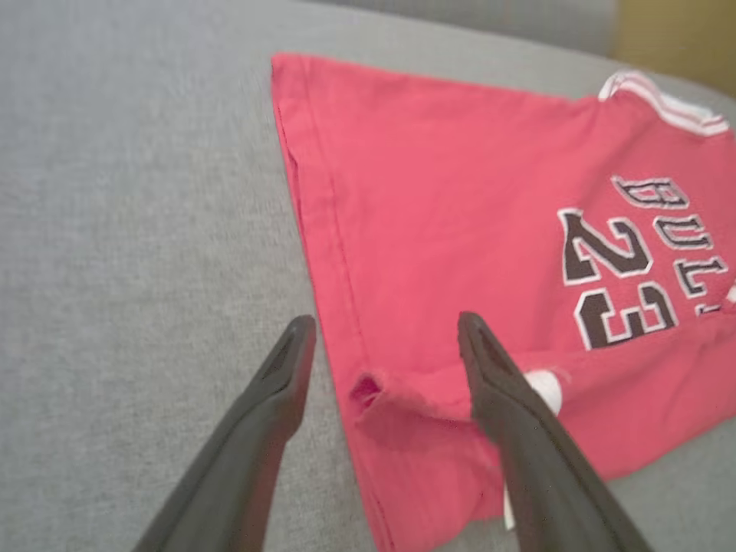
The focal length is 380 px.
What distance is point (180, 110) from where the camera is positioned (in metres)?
0.19

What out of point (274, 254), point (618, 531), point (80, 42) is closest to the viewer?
point (618, 531)

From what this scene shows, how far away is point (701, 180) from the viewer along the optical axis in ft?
0.94

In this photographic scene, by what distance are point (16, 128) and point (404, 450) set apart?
0.693 ft

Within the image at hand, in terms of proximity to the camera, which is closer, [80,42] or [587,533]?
[587,533]

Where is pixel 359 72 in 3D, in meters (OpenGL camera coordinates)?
(-0.004, 0.118, -0.222)

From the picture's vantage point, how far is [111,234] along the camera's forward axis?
15.3cm

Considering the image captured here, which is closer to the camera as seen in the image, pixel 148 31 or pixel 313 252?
pixel 313 252

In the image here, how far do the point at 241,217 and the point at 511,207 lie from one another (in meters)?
0.14

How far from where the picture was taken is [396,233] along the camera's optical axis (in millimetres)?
186

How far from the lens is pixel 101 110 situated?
176 millimetres

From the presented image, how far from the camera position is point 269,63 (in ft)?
0.72

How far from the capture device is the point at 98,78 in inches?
7.23

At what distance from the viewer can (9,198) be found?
0.15 m

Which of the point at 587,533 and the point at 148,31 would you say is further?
the point at 148,31

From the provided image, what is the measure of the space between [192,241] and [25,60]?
12.5 centimetres

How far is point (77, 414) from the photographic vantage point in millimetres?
127

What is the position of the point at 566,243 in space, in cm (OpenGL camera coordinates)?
(11.5, 1.9, -21.1)

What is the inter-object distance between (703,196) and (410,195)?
25.5cm

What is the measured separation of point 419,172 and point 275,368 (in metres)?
0.15

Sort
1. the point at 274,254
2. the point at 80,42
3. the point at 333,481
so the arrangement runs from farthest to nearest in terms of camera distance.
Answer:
the point at 80,42
the point at 274,254
the point at 333,481

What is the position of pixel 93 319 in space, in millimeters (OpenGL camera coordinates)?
(-101, -16, -139)

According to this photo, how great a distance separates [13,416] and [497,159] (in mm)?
252
